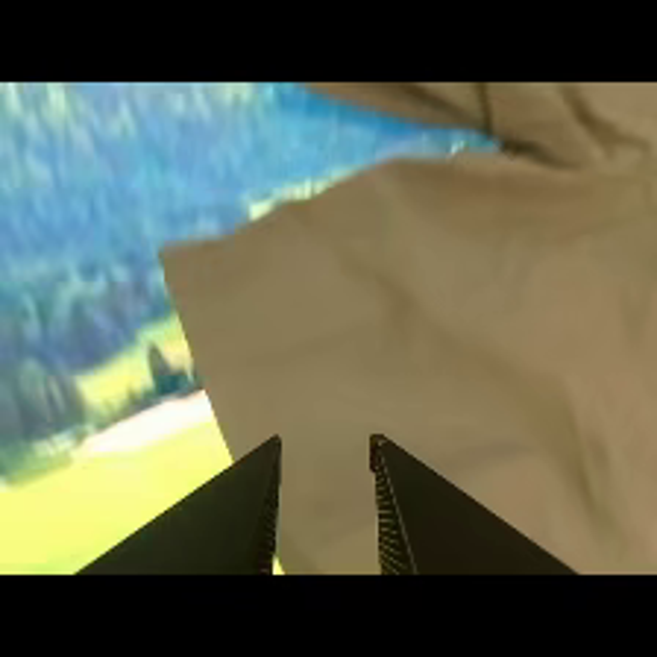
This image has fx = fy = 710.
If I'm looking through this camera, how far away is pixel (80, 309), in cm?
35.7cm.

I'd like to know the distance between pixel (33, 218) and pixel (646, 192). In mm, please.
335mm.

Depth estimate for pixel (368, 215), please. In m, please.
0.378m.

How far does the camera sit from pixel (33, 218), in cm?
34.9cm.

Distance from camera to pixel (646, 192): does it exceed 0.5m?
Nope.

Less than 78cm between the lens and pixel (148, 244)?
Yep.

